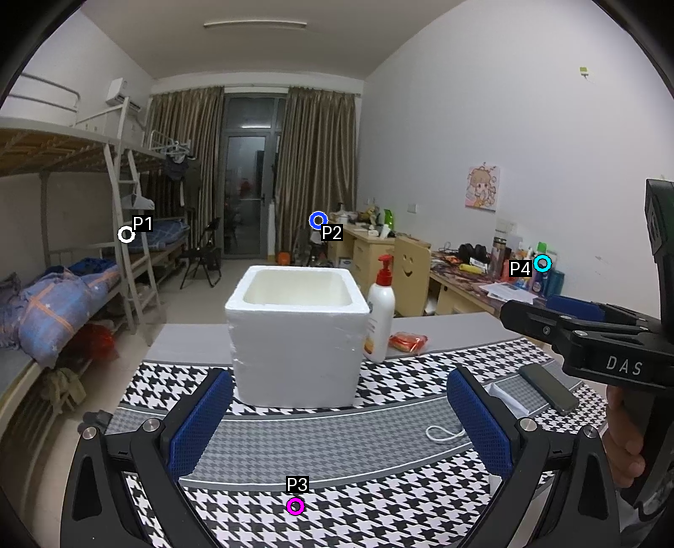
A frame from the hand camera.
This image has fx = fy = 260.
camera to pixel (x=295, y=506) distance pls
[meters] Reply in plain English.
Pixel (x=295, y=506) sits about 0.20 m away.
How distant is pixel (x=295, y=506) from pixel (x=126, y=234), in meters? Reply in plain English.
I'd say 3.51 m.
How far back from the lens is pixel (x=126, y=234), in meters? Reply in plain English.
I'd estimate 2.36 m.
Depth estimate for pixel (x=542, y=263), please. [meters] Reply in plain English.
The depth is 1.03 m.
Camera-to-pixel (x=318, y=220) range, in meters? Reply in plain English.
I'd say 3.66 m.
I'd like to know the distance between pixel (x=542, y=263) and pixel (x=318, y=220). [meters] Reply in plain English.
Estimated: 3.08 m.
